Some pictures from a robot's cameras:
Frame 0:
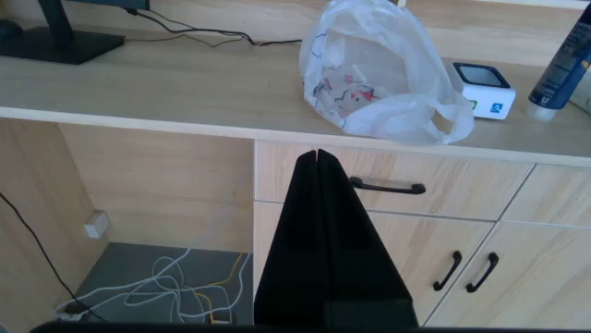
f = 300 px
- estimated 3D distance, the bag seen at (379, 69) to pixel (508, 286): 56.4 cm.
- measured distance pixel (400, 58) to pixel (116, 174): 110.3 cm.
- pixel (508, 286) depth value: 67.4 cm.
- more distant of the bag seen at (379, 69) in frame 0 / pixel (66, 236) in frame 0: Pixel (66, 236) in frame 0.
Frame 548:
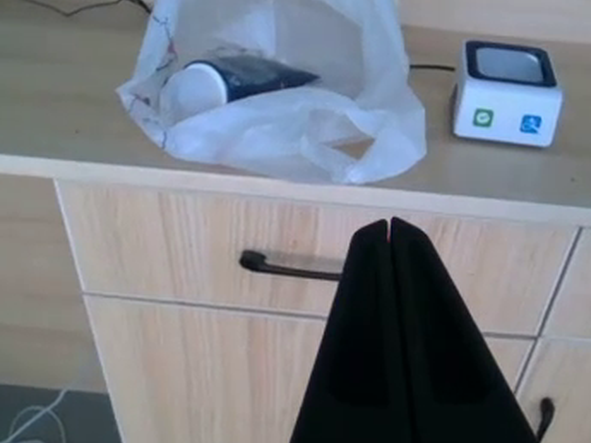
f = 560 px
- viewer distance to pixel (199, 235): 51.7 cm.
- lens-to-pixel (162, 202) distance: 50.5 cm.
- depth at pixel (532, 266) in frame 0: 62.5 cm.
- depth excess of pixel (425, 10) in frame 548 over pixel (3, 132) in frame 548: 35.4 cm.
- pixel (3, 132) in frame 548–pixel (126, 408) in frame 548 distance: 34.5 cm.
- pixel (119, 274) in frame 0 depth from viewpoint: 129.8 cm.
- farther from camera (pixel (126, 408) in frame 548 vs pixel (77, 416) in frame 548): Pixel (77, 416) in frame 548.
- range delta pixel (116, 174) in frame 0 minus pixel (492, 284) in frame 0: 49.7 cm.
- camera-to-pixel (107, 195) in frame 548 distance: 51.3 cm.
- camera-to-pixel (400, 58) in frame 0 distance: 61.6 cm.
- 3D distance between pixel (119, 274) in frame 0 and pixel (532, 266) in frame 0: 145.8 cm.
